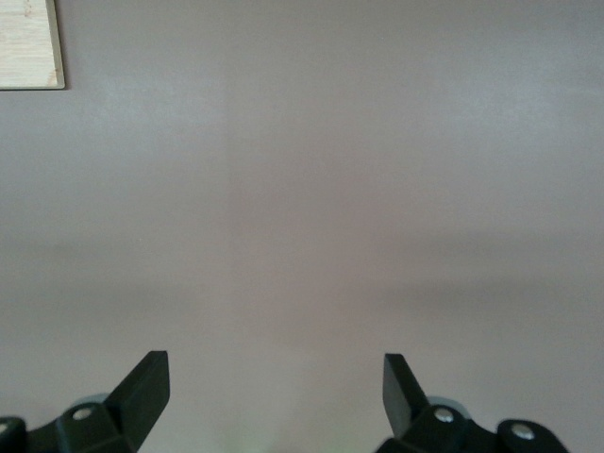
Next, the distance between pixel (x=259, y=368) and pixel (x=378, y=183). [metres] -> 0.357 m
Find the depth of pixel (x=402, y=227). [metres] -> 0.552 m
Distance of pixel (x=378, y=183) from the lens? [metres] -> 0.539 m
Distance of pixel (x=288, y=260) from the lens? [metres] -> 0.565 m
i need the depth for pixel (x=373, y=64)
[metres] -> 0.506 m
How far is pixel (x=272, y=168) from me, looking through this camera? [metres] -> 0.537 m
